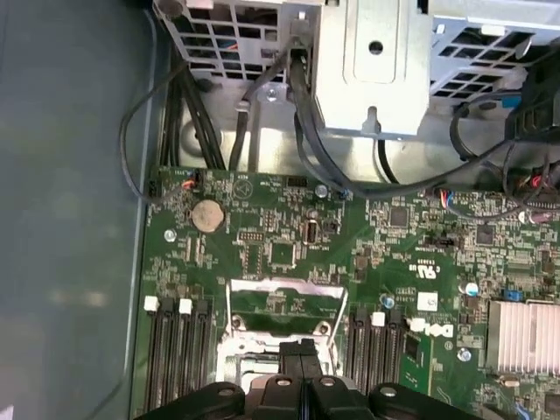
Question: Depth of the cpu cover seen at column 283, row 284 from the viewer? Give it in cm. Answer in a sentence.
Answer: The cpu cover seen at column 283, row 284 sits 22.2 cm from the camera.

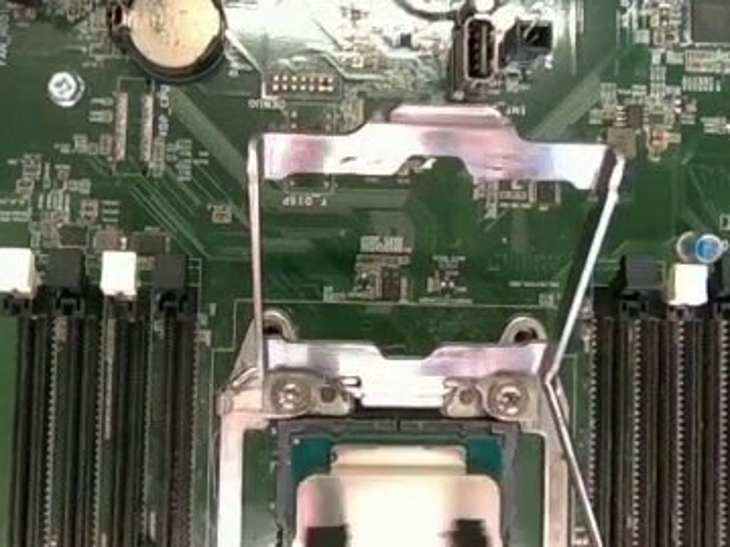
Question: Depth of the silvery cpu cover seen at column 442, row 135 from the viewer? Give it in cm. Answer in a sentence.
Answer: The silvery cpu cover seen at column 442, row 135 sits 12.6 cm from the camera.

